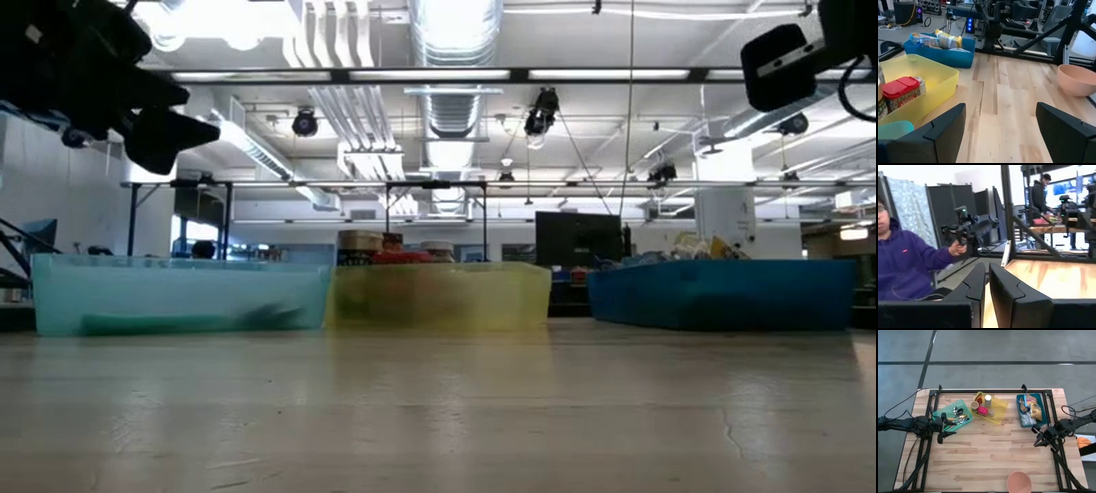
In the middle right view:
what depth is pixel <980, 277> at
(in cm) About 8.1 cm from the camera.
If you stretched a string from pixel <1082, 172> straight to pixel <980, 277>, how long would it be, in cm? Just about 460.1 cm.
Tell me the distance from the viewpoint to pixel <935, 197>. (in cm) Its depth is about 296.3 cm.
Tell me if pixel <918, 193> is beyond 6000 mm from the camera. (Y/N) N
